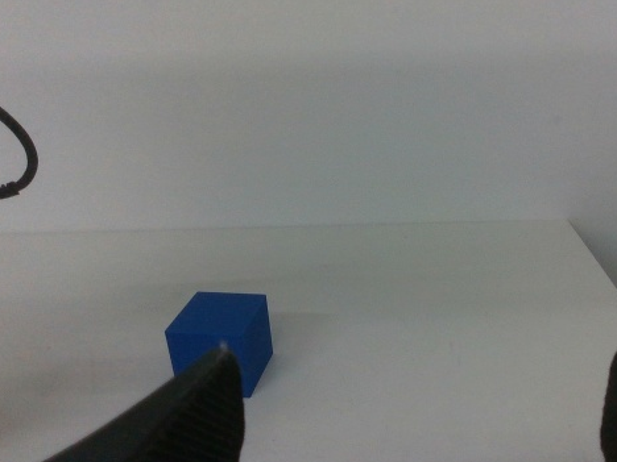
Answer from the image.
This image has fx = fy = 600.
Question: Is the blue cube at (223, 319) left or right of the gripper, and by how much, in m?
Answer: I'd say 0.119 meters left.

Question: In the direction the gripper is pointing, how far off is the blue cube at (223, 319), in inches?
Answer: The blue cube at (223, 319): 9.8 inches.

